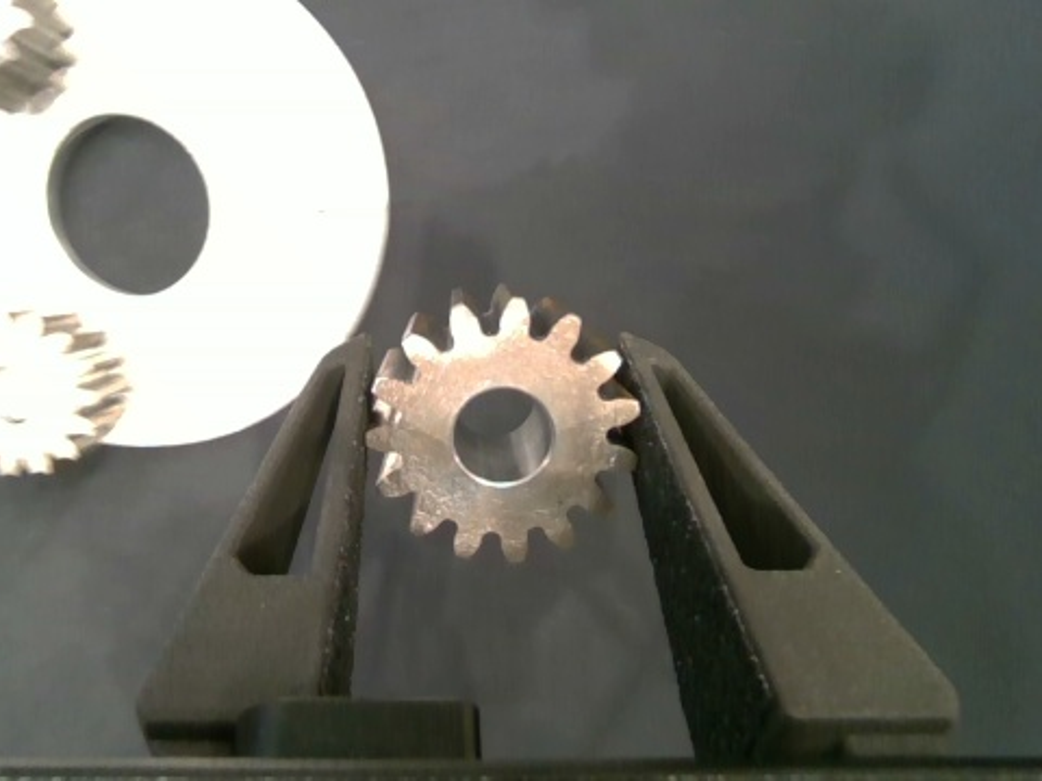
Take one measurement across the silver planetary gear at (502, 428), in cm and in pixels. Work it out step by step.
Actual size ~ 3.9 cm
Endpoints: (387, 359), (599, 486)
Size in the image = sqrt((599 - 387)**2 + (486 - 359)**2) = 247 px
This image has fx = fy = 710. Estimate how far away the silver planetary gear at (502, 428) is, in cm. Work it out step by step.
Distance = focal length * actual size / size in the image = 710 * 3.9 / 247 = 11.2 cm
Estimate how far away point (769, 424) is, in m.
0.21
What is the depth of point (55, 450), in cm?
18.2
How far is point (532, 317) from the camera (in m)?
0.11
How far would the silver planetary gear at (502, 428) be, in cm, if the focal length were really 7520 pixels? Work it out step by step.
Distance = focal length * actual size / size in the image = 7520 * 3.9 / 247 = 118.7 cm
